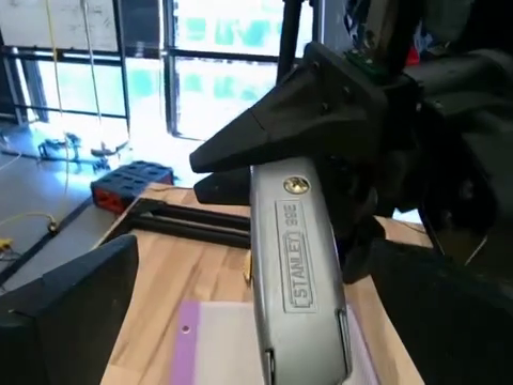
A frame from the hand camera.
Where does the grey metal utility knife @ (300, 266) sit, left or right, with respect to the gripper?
Pretty sure it's right.
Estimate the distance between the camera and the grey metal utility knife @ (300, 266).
The grey metal utility knife @ (300, 266) sits about 104 millimetres away.
